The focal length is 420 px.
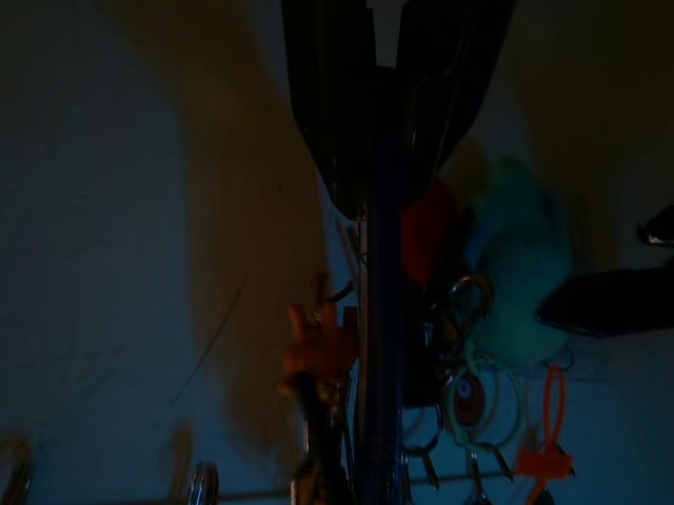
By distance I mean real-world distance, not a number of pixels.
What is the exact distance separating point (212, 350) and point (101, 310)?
41 mm

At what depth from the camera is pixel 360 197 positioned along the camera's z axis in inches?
3.35

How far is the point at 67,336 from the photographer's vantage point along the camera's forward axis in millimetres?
140

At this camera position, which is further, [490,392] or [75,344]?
[490,392]

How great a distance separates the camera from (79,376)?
13.9 cm

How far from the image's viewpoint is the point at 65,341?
0.456 ft

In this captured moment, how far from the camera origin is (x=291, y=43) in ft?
0.23

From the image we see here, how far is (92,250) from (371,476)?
128 millimetres

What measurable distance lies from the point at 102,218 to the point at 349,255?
0.321 ft

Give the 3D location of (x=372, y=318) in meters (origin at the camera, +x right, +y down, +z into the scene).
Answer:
(0.006, 0.010, 0.071)

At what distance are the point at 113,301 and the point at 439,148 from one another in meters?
0.13

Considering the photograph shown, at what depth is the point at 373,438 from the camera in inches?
2.69

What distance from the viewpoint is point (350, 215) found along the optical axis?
90 millimetres

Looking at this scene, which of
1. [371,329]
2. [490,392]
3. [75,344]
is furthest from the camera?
[490,392]

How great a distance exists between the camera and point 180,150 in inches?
6.67

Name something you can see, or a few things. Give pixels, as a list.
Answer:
- plush (515,263)

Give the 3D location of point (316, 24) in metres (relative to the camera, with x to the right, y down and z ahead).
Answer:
(-0.003, -0.037, 0.066)

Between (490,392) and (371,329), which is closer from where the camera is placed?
(371,329)
